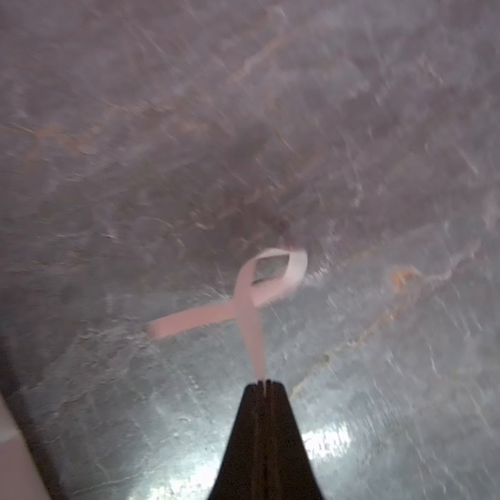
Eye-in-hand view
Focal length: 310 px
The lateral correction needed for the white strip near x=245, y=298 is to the left.
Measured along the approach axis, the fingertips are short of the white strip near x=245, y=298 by 10 cm.
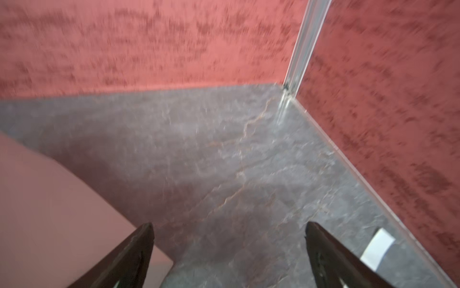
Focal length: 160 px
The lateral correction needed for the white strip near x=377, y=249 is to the right.
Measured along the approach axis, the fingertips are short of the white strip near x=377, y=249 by 6 cm.
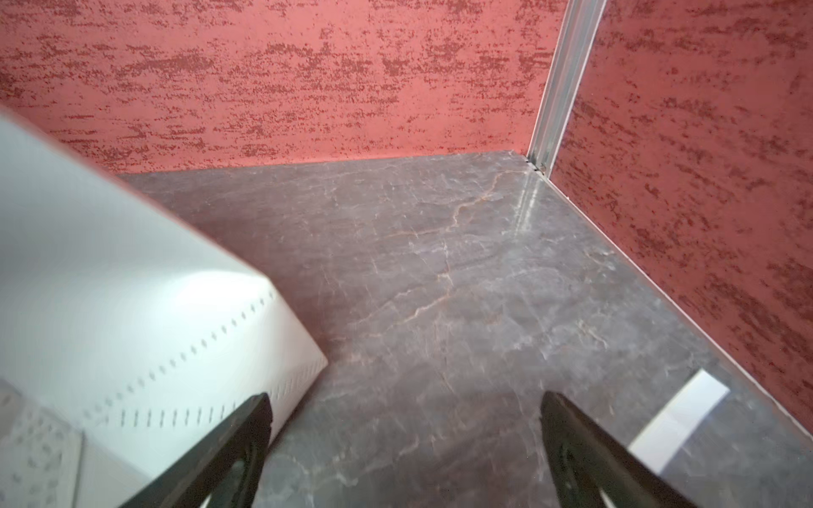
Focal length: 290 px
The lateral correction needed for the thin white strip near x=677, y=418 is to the right.
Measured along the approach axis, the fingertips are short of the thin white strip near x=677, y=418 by 5 cm.
